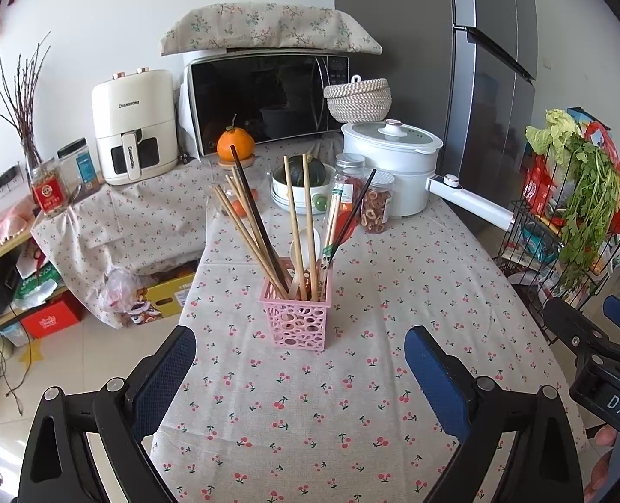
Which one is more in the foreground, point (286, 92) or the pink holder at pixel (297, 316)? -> the pink holder at pixel (297, 316)
